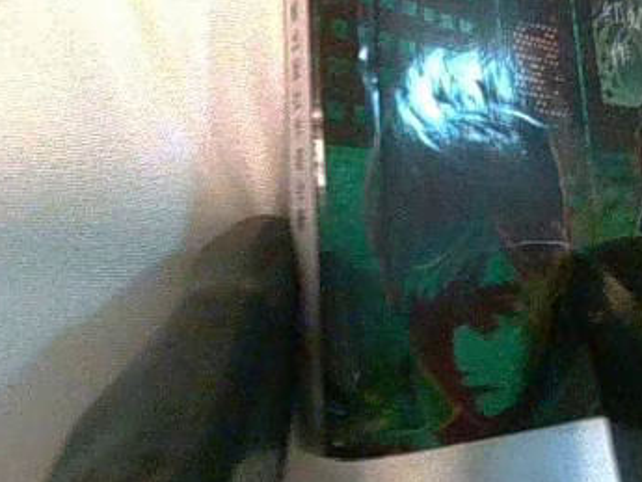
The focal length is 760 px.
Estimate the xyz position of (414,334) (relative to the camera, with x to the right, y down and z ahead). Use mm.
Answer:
(11, 11, 91)

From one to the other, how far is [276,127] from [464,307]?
3.2cm

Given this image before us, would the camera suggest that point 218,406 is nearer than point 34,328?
Yes

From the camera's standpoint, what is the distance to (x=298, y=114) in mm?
94

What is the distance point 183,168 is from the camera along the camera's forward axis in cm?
9.6

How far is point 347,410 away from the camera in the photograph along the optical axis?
0.296 feet

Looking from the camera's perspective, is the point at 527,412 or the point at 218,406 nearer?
the point at 218,406

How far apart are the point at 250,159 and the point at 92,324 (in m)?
0.027

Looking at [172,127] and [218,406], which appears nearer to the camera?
[218,406]

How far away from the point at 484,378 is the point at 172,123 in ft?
0.164

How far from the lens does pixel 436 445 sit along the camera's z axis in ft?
0.303

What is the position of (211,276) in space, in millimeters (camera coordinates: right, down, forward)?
(-12, 4, 84)

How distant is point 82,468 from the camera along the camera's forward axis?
6.5 centimetres

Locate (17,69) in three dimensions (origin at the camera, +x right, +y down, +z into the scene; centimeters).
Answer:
(-3.5, -2.0, 9.0)

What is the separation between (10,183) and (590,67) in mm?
77

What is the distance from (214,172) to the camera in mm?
97

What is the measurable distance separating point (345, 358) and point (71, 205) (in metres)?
0.037

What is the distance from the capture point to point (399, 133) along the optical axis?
9.3cm

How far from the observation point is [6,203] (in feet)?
0.293

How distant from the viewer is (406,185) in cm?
9.3

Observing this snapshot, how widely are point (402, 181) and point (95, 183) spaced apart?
0.120ft
